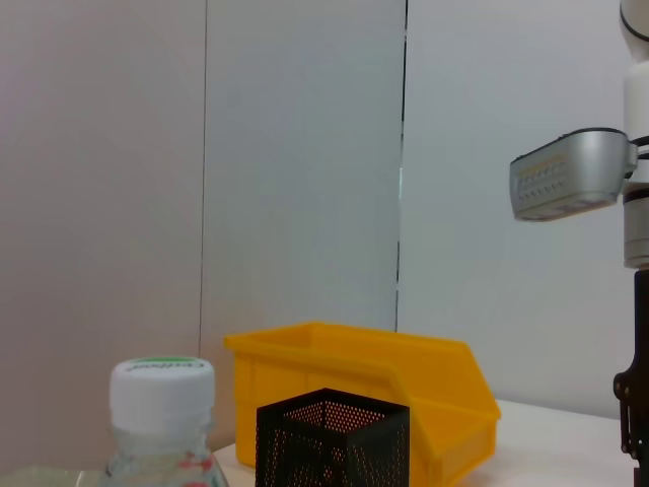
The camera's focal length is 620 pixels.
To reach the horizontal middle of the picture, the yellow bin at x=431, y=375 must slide left.
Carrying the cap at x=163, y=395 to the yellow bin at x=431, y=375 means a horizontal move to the right in the frame.
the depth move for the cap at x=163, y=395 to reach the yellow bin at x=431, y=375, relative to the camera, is farther
